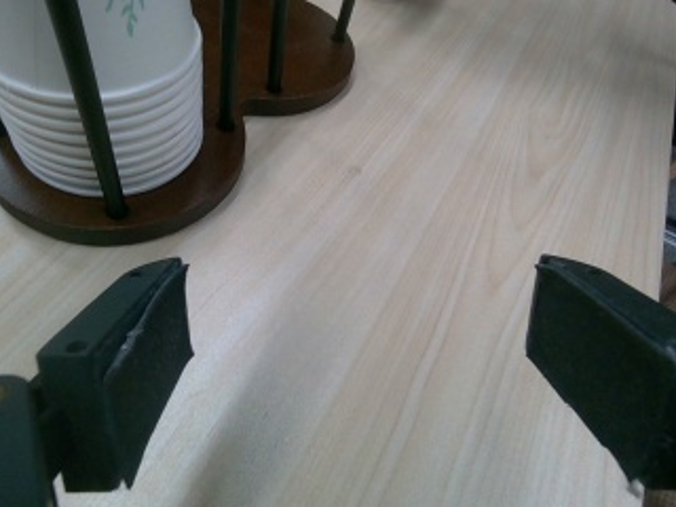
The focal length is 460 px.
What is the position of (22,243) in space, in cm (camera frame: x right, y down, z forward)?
(-11.7, -0.3, 16.3)

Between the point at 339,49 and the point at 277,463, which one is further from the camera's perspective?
the point at 339,49

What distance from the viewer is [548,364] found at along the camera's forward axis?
0.306ft

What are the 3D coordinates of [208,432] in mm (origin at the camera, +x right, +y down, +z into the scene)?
(-41, 56, 141)

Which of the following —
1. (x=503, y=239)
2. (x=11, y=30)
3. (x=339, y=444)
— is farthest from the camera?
(x=503, y=239)

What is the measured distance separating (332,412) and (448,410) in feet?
0.137

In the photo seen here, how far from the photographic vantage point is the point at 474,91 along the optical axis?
281 millimetres

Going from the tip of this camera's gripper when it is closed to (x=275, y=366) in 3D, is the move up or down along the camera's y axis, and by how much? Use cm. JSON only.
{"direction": "down", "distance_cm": 3.2}

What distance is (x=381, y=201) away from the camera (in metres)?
0.213

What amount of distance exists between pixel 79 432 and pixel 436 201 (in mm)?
185

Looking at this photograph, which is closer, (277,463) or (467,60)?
(277,463)

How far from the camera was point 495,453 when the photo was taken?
0.158m

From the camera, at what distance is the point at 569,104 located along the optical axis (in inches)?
11.52

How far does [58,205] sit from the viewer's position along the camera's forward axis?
163 millimetres

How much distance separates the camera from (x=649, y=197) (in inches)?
10.04

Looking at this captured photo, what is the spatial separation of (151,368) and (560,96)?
303 millimetres

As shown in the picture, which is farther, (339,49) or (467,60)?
(467,60)

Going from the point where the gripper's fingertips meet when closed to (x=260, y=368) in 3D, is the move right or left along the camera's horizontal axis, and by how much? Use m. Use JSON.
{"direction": "left", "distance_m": 0.031}

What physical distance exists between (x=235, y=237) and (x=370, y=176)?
0.244 feet

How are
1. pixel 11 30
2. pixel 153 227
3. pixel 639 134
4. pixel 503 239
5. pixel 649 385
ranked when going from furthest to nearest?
pixel 639 134 → pixel 503 239 → pixel 153 227 → pixel 11 30 → pixel 649 385

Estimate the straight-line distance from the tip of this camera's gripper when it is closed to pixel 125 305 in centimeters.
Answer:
5.6

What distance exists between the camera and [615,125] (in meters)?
0.289

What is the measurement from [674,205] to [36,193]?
157.7 cm

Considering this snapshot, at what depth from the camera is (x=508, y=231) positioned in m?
0.219

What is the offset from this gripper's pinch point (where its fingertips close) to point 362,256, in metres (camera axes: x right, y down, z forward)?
(0.006, -0.006, 0.079)

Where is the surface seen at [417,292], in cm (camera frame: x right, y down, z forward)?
(3.2, 1.6, 18.8)
